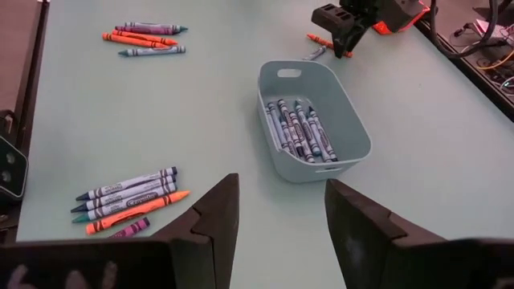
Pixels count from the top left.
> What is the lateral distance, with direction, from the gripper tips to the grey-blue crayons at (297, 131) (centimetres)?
Right 3.3 cm
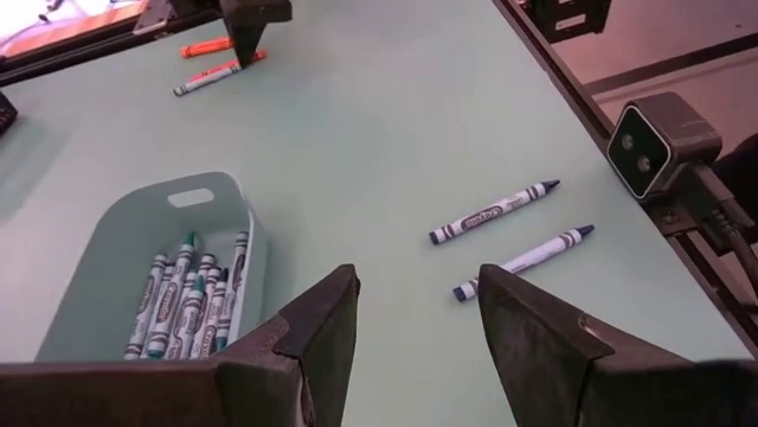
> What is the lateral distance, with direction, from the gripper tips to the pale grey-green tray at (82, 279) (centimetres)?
Left 19.1 cm
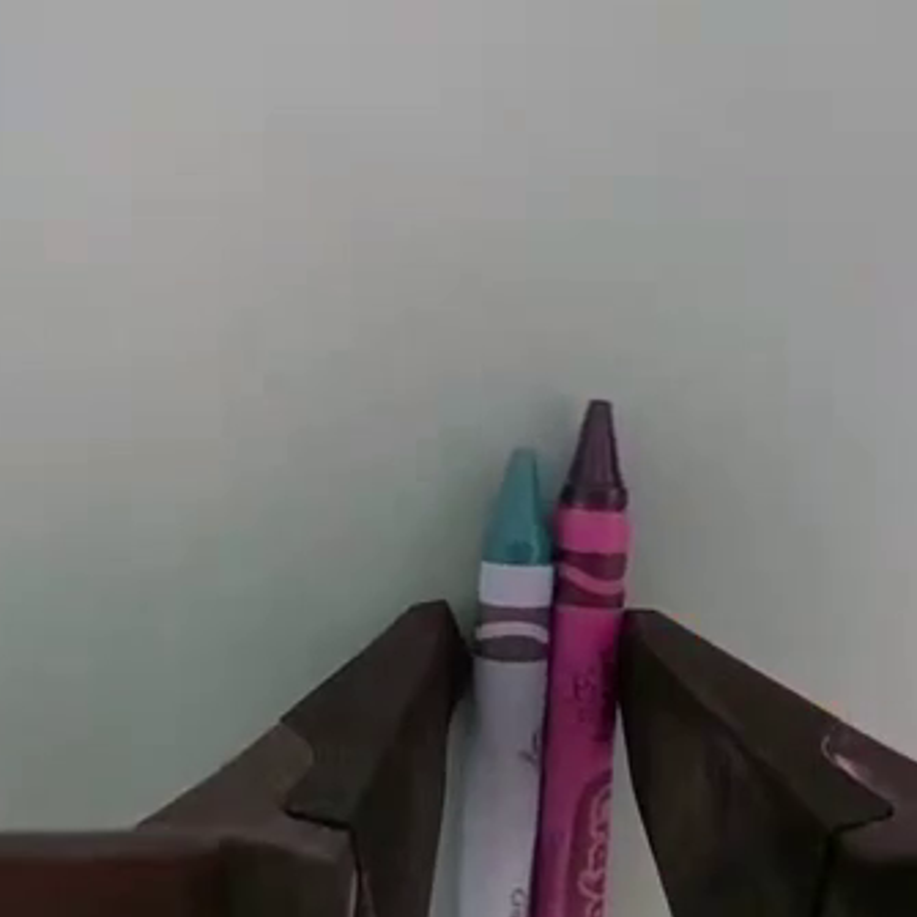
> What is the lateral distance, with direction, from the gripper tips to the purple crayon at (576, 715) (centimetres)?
Right 0.5 cm
